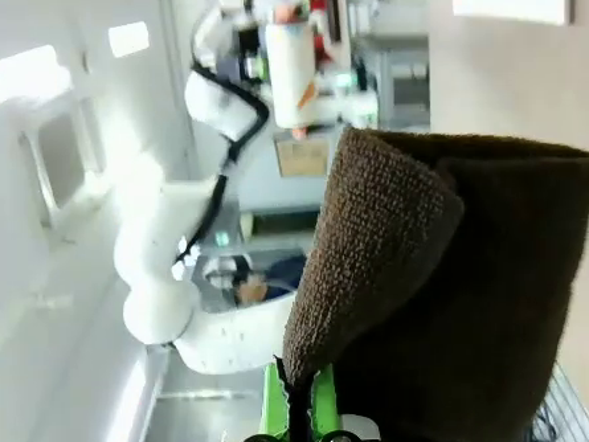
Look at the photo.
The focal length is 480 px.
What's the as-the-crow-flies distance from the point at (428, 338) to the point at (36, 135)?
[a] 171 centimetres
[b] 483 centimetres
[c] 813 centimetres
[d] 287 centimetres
[d]
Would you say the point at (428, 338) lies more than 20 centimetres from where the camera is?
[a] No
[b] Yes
[a]
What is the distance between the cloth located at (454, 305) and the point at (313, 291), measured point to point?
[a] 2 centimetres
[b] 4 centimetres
[b]
